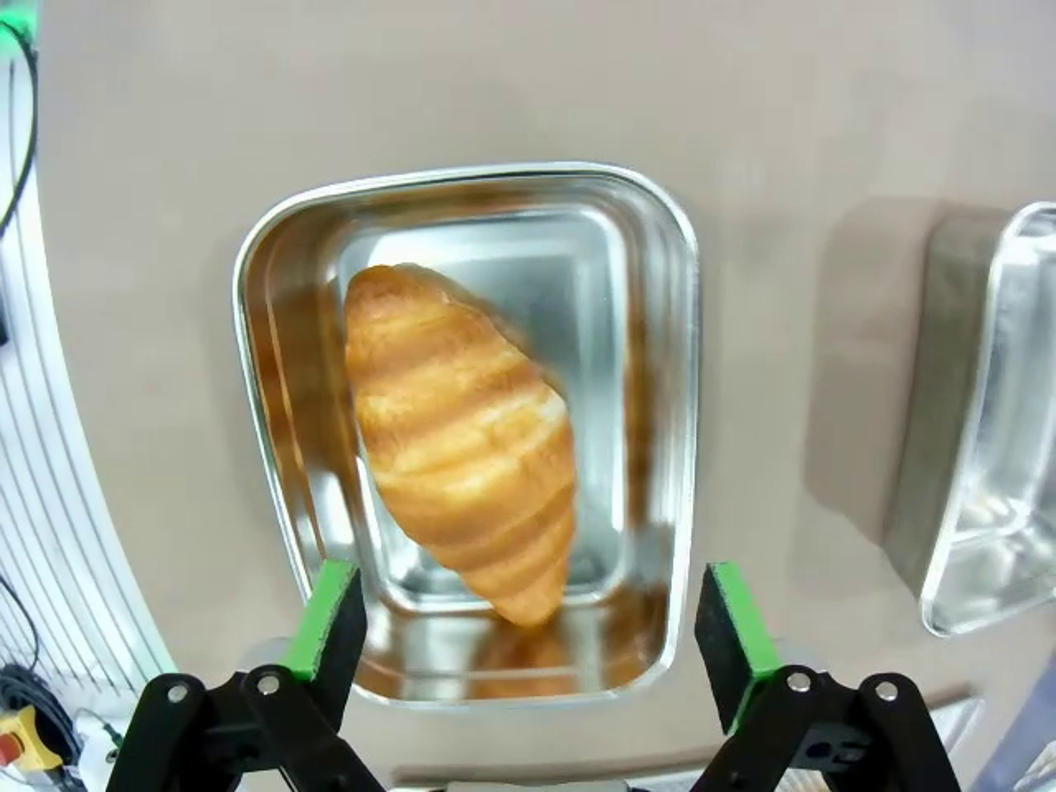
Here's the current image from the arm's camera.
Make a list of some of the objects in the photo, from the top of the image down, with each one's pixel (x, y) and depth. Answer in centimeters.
1. silver metal tray: [596, 266]; 19.9 cm
2. croissant: [469, 447]; 17.9 cm
3. silver metal tray: [972, 525]; 24.3 cm

